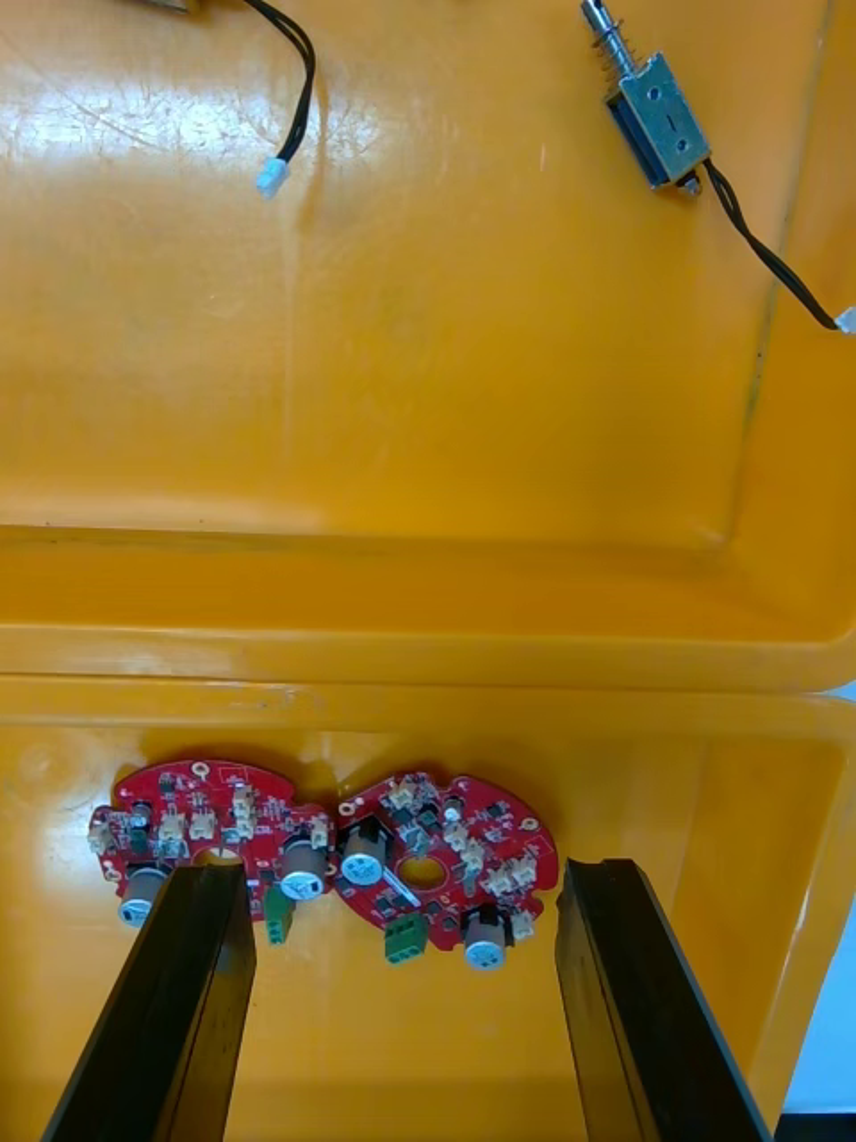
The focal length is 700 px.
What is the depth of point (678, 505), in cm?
24.1
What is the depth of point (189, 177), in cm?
20.2
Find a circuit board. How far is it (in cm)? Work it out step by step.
Pixel: (168, 814)
Endpoints: (94, 813), (334, 857)
Size in pixels = √((334 − 94)² + (857 − 813)²) = 244 px
Real size ≈ 9.1 cm
Distance = focal length × real size ÷ size in pixels = 700 × 9.1 ÷ 244 = 26.1 cm
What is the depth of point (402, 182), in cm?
20.5
